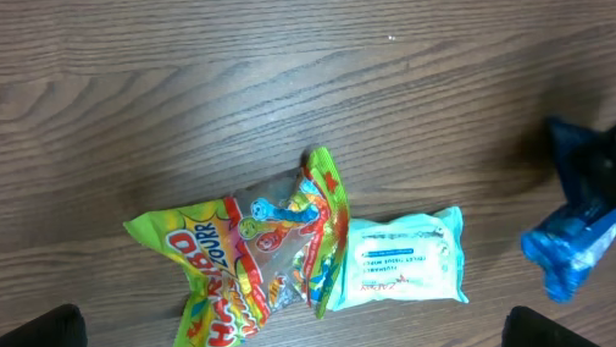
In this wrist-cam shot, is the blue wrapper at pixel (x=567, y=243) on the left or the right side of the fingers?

right

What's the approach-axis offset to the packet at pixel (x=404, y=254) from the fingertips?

204 millimeters

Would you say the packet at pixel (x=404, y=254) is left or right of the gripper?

right

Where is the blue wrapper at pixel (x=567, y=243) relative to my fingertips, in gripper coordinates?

right: 212 millimeters / down: 97 millimeters / forward: 179 millimeters

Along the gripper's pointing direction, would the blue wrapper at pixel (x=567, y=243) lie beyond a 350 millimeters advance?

no

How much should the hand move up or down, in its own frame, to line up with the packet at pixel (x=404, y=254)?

down: 125 millimeters

